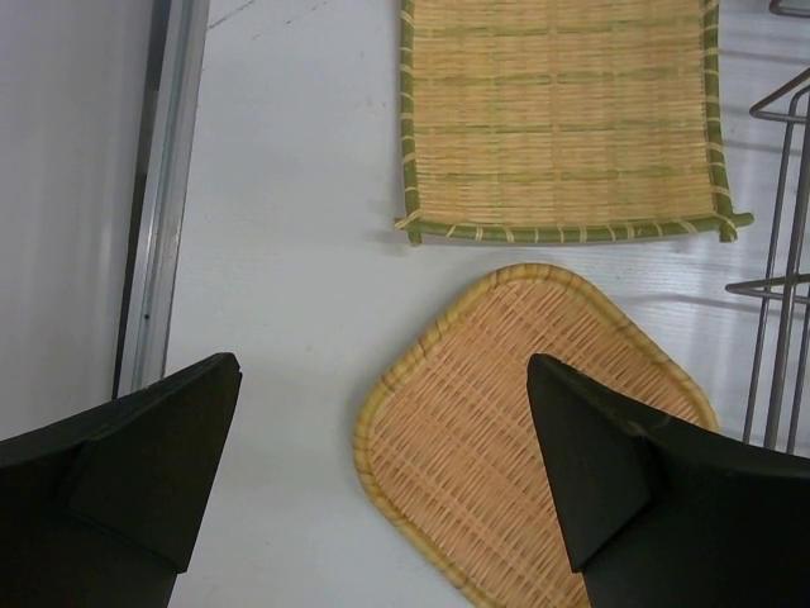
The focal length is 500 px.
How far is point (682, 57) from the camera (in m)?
0.33
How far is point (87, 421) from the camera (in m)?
0.09
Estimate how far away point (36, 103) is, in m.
0.32
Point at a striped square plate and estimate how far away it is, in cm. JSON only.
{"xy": [563, 114], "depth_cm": 33.5}
